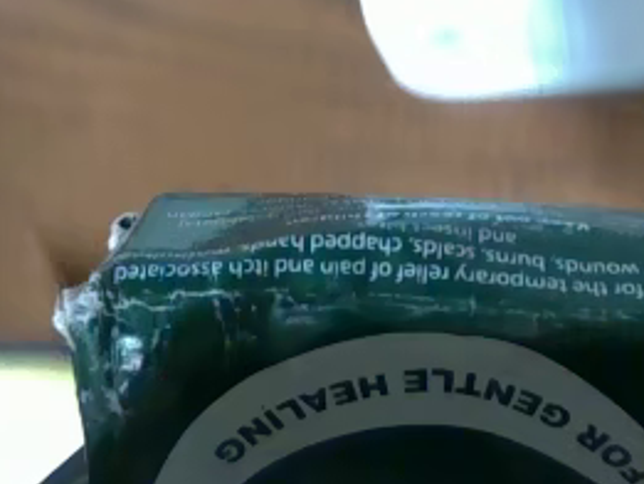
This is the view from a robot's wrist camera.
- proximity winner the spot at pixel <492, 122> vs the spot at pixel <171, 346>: the spot at pixel <171, 346>
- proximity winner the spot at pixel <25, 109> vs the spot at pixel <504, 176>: the spot at pixel <504, 176>
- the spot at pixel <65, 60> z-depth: 306 mm
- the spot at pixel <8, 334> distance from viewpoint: 301 mm
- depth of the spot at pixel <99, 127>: 298 mm
